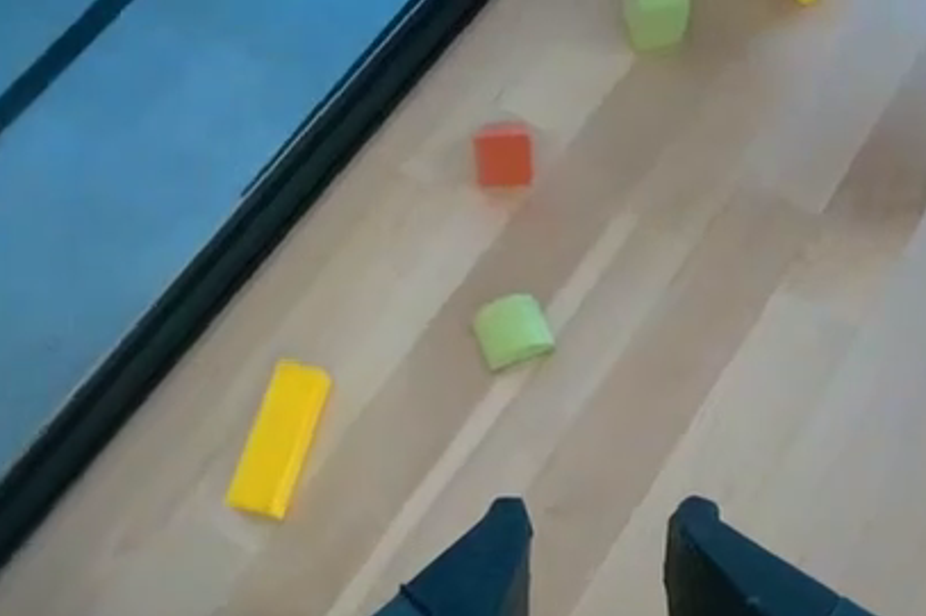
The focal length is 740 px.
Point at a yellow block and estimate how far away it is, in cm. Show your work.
Position in the image: (280, 439)
Opposite edges: (254, 509), (306, 366)
Apparent size = √((306 - 254)² + (509 - 366)²) = 152 px
Physical size ≈ 7.5 cm
Distance = focal length × physical size / apparent size = 740 × 7.5 / 152 = 36.5 cm
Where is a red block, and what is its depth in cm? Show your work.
Position in the image: (503, 142)
Opposite edges: (503, 123), (503, 187)
Apparent size = 187 - 123 = 64 px
Physical size ≈ 3.6 cm
Distance = focal length × physical size / apparent size = 740 × 3.6 / 64 = 41.6 cm
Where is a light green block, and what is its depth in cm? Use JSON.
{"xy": [665, 35], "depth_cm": 44.9}
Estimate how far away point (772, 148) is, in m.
0.424
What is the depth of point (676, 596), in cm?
9.6
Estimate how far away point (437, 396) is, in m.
0.379
